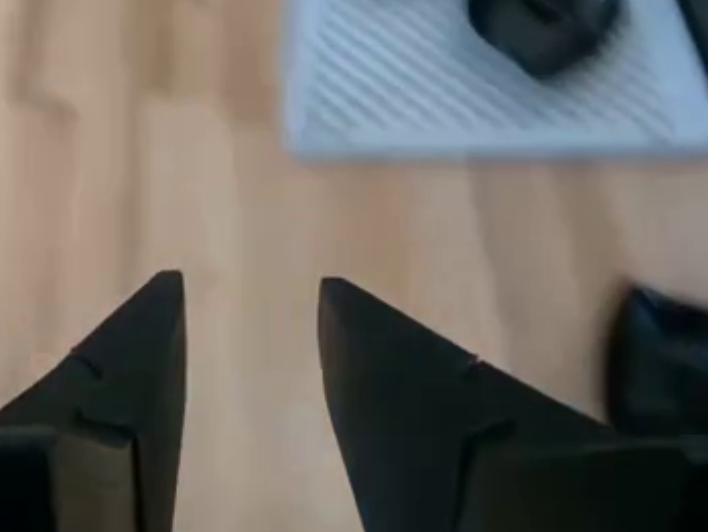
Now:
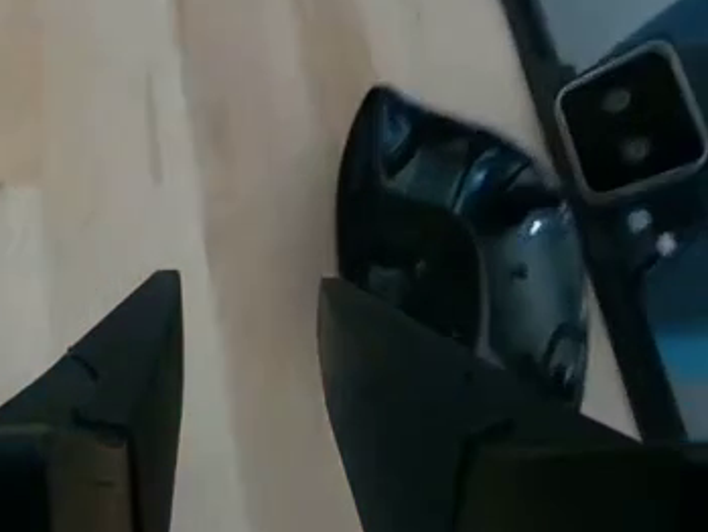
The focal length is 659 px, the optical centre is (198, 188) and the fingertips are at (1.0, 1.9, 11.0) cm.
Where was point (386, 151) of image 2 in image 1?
[647, 326]
